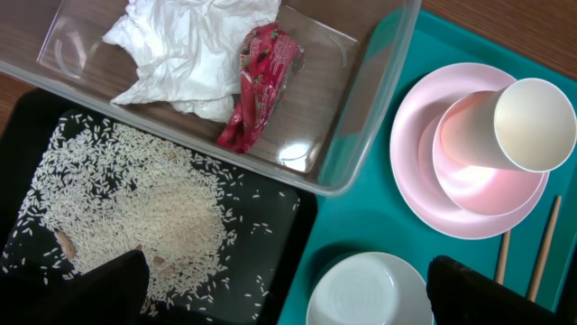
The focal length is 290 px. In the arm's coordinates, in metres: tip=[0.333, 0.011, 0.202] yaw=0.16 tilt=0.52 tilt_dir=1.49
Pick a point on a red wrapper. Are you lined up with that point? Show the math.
Red wrapper: at (271, 53)
Spot straight below the gripper: (260, 204)
Error right in the picture ≈ 0.006 m
Error up in the picture ≈ 0.139 m
Picture right, in the arm's axes = (cos(yaw), sin(yaw)) = (cos(0.16), sin(0.16)) = (0.987, 0.159)
Picture up, in the arm's axes = (-sin(yaw), cos(yaw)) = (-0.159, 0.987)
Move = error right * picture right + error up * picture up = 0.006 * (0.987, 0.159) + 0.139 * (-0.159, 0.987) = (-0.016, 0.138) m
Target = tip + move = (0.333, 0.011) + (-0.016, 0.138) = (0.317, 0.149) m
Length of the move = sqrt((-0.016)^2 + 0.138^2) = 0.139 m
Lined up (within 0.02 m)? 0.139 >= 0.02, so no
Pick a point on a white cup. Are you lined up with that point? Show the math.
White cup: at (511, 132)
Spot straight below the gripper: (260, 204)
Error right in the picture ≈ 0.222 m
Error up in the picture ≈ 0.072 m
Picture right, in the arm's axes = (cos(yaw), sin(yaw)) = (cos(0.16), sin(0.16)) = (0.987, 0.159)
Picture up, in the arm's axes = (-sin(yaw), cos(yaw)) = (-0.159, 0.987)
Move = error right * picture right + error up * picture up = 0.222 * (0.987, 0.159) + 0.072 * (-0.159, 0.987) = (0.208, 0.106) m
Target = tip + move = (0.333, 0.011) + (0.208, 0.106) = (0.541, 0.117) m
Length of the move = sqrt(0.208^2 + 0.106^2) = 0.233 m
Lined up (within 0.02 m)? 0.233 >= 0.02, so no
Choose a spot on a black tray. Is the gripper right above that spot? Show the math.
Black tray: at (265, 254)
Spot straight below the gripper: (260, 204)
Error right in the picture ≈ 0.006 m
Error up in the picture ≈ -0.051 m
Picture right, in the arm's axes = (cos(yaw), sin(yaw)) = (cos(0.16), sin(0.16)) = (0.987, 0.159)
Picture up, in the arm's axes = (-sin(yaw), cos(yaw)) = (-0.159, 0.987)
Move = error right * picture right + error up * picture up = 0.006 * (0.987, 0.159) + (-0.051) * (-0.159, 0.987) = (0.014, -0.049) m
Target = tip + move = (0.333, 0.011) + (0.014, -0.049) = (0.347, -0.038) m
Length of the move = sqrt(0.014^2 + (-0.049)^2) = 0.051 m
Lined up (within 0.02 m)? 0.051 >= 0.02, so no
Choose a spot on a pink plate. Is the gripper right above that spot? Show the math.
Pink plate: at (460, 79)
Spot straight below the gripper: (260, 204)
Error right in the picture ≈ 0.218 m
Error up in the picture ≈ 0.139 m
Picture right, in the arm's axes = (cos(yaw), sin(yaw)) = (cos(0.16), sin(0.16)) = (0.987, 0.159)
Picture up, in the arm's axes = (-sin(yaw), cos(yaw)) = (-0.159, 0.987)
Move = error right * picture right + error up * picture up = 0.218 * (0.987, 0.159) + 0.139 * (-0.159, 0.987) = (0.193, 0.172) m
Target = tip + move = (0.333, 0.011) + (0.193, 0.172) = (0.526, 0.183) m
Length of the move = sqrt(0.193^2 + 0.172^2) = 0.259 m
Lined up (within 0.02 m)? 0.259 >= 0.02, so no
